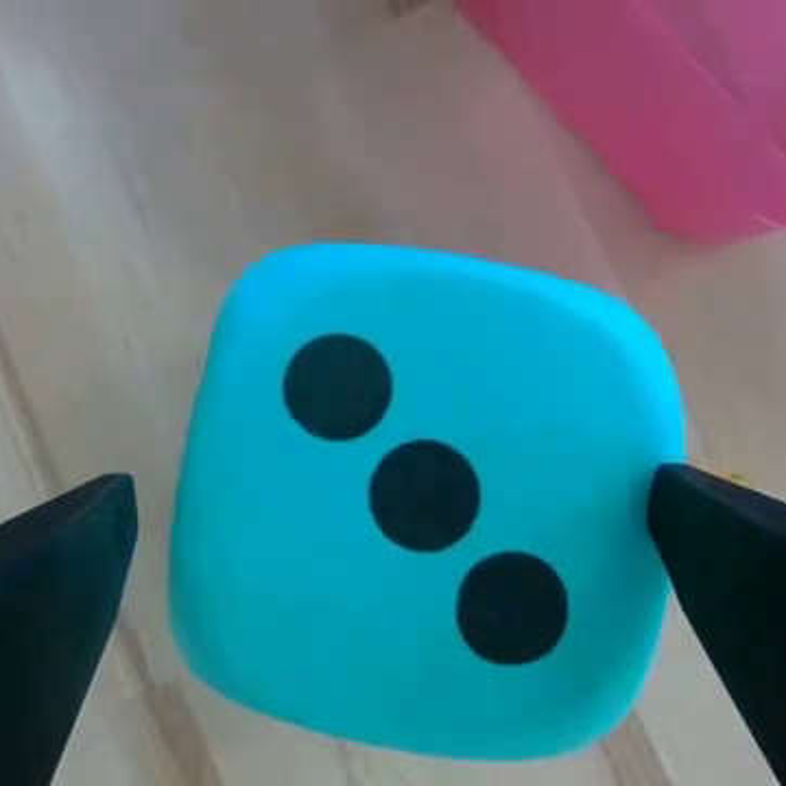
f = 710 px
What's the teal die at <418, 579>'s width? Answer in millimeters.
74 mm
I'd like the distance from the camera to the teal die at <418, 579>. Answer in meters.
0.109 m
